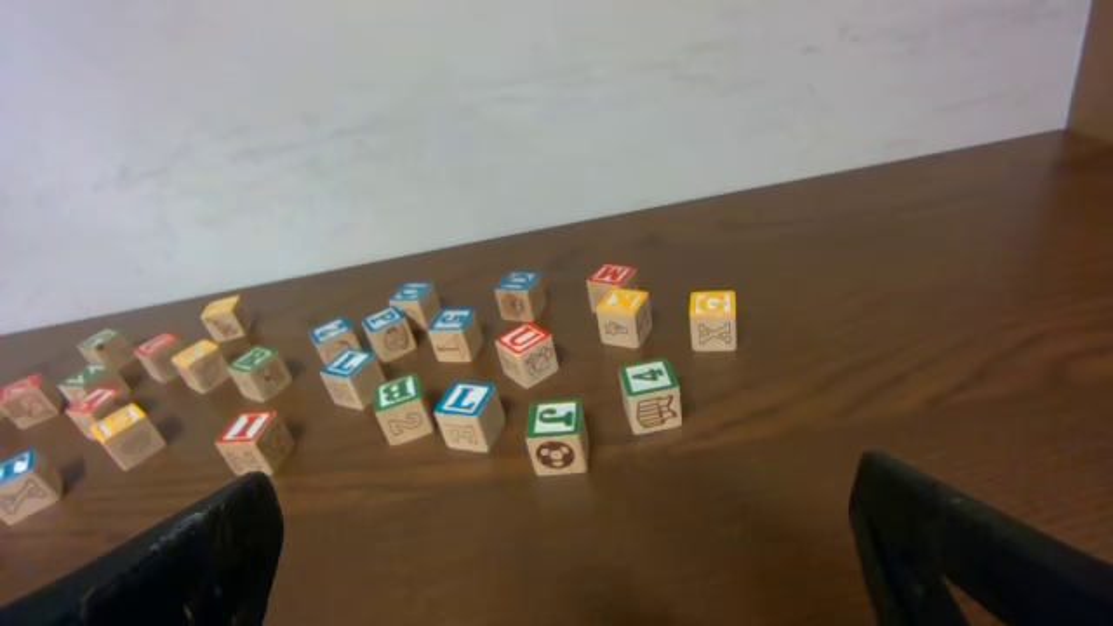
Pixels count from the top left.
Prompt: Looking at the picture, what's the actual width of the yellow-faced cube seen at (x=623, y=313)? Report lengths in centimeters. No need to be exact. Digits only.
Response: 4

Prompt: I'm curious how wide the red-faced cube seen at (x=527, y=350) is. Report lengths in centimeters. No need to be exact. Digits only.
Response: 4

